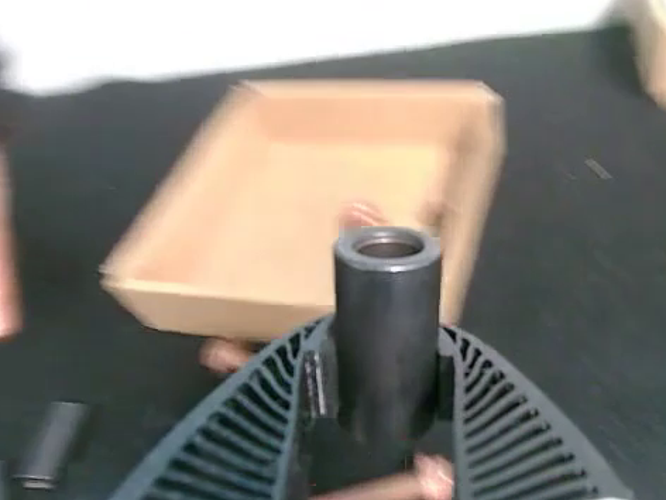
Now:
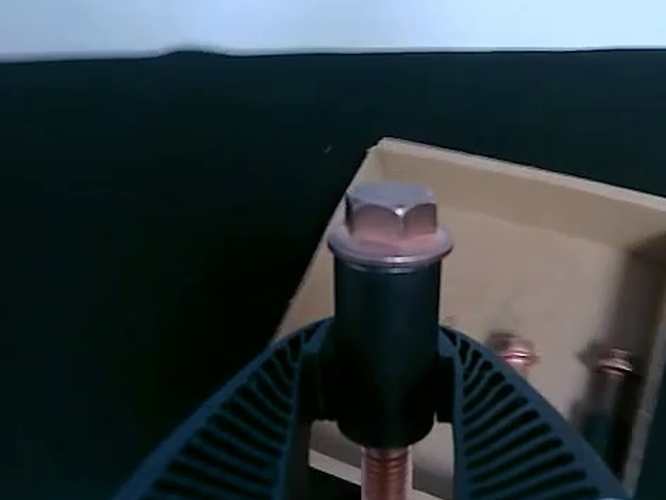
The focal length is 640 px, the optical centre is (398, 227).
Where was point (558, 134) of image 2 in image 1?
hidden
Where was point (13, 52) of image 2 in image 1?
out of view
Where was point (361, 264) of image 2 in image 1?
moved
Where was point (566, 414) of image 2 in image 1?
hidden
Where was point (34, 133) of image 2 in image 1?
out of view
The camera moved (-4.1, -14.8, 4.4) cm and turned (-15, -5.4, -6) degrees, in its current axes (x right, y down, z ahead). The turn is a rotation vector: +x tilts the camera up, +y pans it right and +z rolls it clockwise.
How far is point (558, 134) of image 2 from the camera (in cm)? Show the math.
Same point in image 1: hidden, so can't triangulate
Depth by eye: about 35.2 cm
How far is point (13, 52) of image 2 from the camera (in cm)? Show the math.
Same point in image 1: out of view, so can't triangulate
Depth by eye: about 48.1 cm
